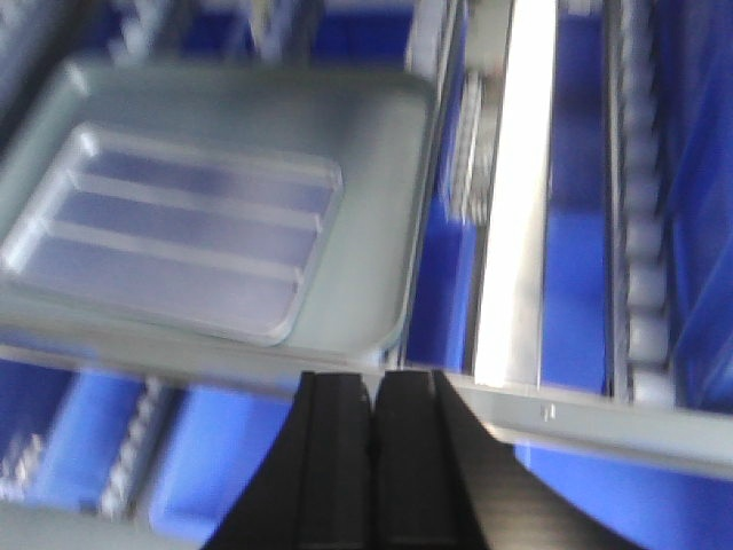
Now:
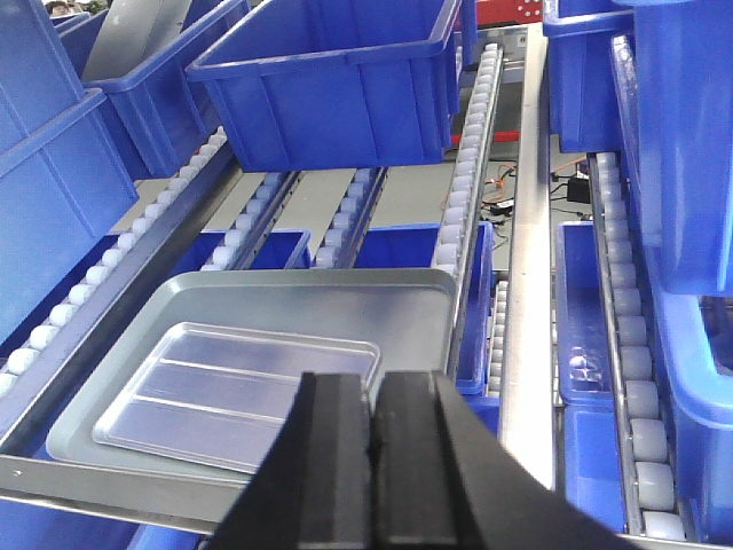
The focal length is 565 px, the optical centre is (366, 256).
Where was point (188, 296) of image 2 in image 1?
[96, 94]
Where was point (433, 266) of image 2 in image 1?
[408, 69]
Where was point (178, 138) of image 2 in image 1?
out of view
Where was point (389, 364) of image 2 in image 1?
[354, 193]
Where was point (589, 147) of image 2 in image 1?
out of view
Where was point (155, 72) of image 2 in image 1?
out of view
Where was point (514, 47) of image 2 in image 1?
out of view
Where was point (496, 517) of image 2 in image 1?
on the gripper
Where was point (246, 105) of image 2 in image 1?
out of view
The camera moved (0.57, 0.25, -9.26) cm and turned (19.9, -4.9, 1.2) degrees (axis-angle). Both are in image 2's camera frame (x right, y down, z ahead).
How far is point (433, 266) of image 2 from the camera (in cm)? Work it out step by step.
In image 1: (408, 69)
Lens distortion: small
Corrected for the turn = (408, 69) rotated by (-19.9, 4.9, -1.2) degrees = (452, 270)
Shift in x = 452 - 433 = 19 px
Pixels from centre = 452 - 366 = 86 px
Depth = (focal length × move right - pixels from centre × move ahead) / shift = (565 × 0.57 - 86 × (-9.26)) / 19 = (322.05 - (-796.36)) / 19 = 1118.41 / 19 = 58.9 cm
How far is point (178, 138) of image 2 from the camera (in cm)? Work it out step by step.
In image 1: out of view, so can't triangulate
Depth ≈ 89.7 cm
